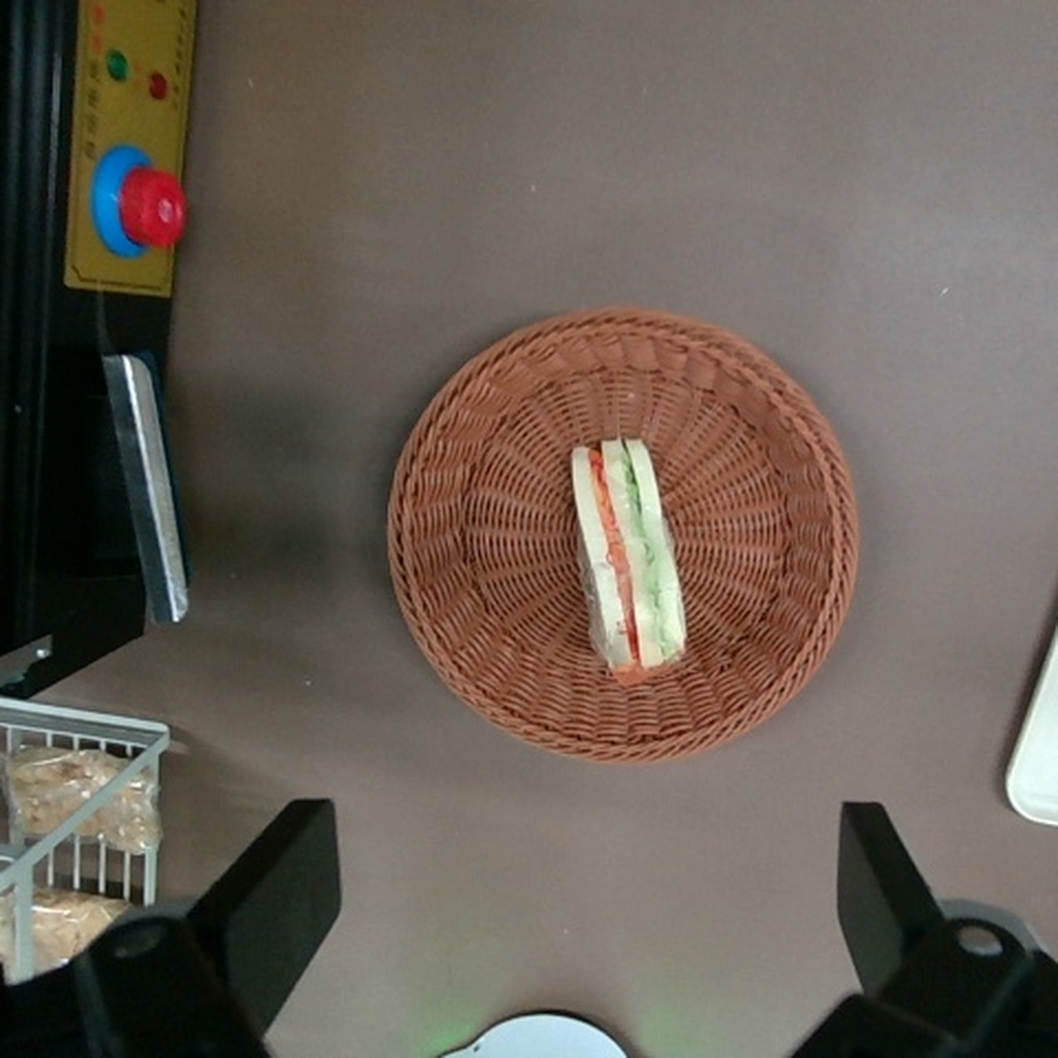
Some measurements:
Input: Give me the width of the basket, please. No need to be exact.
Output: 29 centimeters
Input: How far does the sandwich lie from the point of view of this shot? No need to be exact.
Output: 50 centimeters
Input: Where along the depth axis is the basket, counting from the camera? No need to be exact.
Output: 57 centimeters
